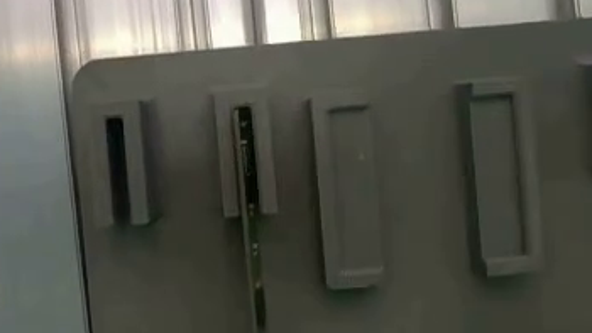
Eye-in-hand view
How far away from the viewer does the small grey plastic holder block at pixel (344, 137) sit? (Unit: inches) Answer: 7.9 in
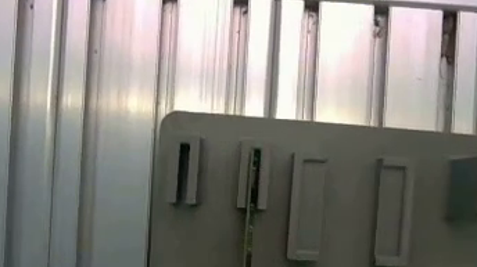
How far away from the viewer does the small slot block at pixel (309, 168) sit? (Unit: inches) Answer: 11.5 in
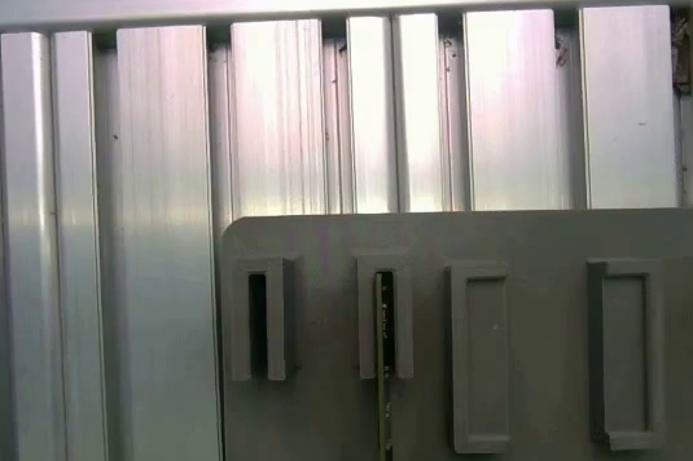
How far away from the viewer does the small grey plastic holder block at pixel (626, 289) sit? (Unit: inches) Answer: 6.2 in
